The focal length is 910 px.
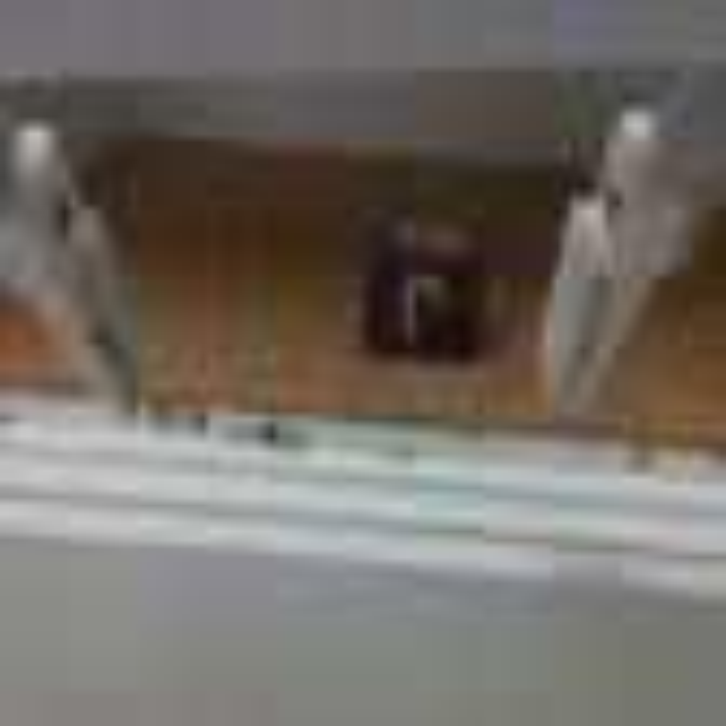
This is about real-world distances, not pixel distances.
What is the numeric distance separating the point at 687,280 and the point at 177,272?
0.198 meters

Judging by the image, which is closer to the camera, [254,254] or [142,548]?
[142,548]

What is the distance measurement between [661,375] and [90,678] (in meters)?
0.188

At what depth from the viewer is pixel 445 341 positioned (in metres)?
0.280

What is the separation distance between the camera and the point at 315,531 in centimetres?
23.0

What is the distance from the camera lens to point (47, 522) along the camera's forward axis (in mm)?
230

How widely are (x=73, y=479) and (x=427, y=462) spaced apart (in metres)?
0.096

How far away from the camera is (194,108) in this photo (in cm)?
52.4

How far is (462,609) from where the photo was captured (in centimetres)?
22.5

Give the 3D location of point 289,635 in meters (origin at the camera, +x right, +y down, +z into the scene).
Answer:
(-0.021, 0.069, 0.233)

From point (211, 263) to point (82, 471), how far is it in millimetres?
132

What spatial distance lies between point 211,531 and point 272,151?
331 millimetres

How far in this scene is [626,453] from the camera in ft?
0.830

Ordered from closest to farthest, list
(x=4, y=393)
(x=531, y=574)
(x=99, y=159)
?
(x=531, y=574) < (x=4, y=393) < (x=99, y=159)

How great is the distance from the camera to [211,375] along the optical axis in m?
0.272

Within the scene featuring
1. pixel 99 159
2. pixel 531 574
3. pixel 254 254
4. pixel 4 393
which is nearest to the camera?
pixel 531 574

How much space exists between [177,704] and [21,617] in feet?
0.154

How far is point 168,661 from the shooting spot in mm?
240

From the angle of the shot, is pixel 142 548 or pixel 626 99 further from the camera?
pixel 626 99

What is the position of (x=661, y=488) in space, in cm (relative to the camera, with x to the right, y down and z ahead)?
(8.0, 3.4, 25.1)

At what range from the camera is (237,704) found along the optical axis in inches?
9.62

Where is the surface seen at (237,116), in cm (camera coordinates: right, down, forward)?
(-7.7, -14.3, 52.5)
